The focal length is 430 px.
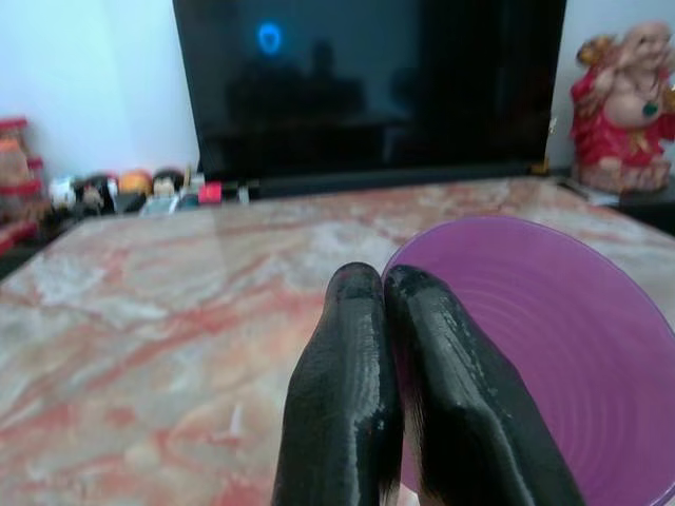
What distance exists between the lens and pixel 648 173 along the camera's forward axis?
120.8 cm

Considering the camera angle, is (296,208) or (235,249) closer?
(235,249)

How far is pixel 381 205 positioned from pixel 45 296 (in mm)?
502

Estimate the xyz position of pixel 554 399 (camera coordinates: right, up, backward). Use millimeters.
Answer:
(64, -45, -124)

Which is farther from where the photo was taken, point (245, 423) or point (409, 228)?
point (409, 228)

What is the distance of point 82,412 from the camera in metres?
0.327

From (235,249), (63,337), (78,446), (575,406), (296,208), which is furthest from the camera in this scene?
(296,208)

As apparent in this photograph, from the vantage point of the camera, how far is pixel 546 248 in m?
0.125

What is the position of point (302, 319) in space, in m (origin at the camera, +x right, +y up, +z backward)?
(-0.033, -0.072, -0.422)

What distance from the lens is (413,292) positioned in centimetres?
7.9

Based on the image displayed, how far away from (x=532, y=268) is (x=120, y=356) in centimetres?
37.7

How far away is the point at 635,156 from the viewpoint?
1.216m

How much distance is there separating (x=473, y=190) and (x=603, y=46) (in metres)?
0.813

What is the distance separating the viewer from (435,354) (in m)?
0.065

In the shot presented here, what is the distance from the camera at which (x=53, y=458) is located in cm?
29.0

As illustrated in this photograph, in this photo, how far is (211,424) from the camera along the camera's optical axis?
307 millimetres

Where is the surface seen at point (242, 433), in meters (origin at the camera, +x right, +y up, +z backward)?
(-0.065, -0.131, -0.296)

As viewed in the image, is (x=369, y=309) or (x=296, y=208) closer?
(x=369, y=309)

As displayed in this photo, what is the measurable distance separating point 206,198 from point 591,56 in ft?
3.850

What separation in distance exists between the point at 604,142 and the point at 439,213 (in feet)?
2.808

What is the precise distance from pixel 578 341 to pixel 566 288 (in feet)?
0.051

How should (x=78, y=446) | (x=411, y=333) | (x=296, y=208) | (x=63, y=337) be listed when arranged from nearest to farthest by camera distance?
(x=411, y=333) → (x=78, y=446) → (x=63, y=337) → (x=296, y=208)

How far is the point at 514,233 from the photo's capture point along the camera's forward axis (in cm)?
12.5
